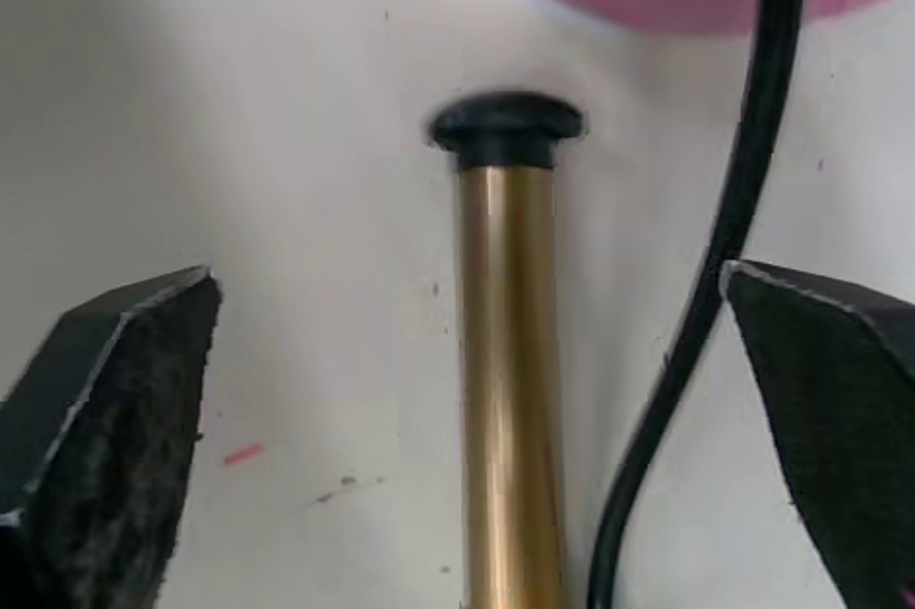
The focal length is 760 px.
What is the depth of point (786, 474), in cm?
8.8
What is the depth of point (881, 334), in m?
0.071
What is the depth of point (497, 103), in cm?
21.3
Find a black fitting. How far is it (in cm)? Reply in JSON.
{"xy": [497, 128], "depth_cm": 21.1}
